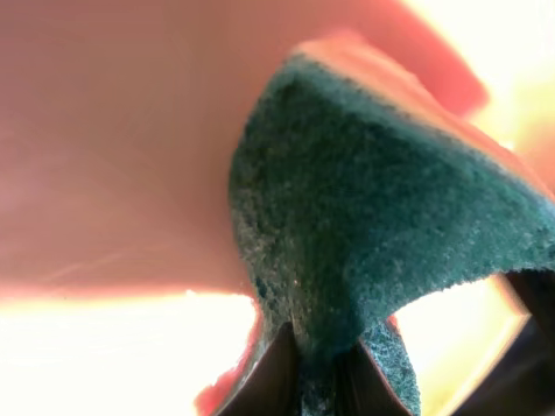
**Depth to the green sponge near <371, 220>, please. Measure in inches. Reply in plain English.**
It's about 3.8 in away.

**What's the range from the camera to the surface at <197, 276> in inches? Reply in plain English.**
The depth is 3.8 in.

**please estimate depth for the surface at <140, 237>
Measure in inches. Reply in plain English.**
Depth: 3.5 in.

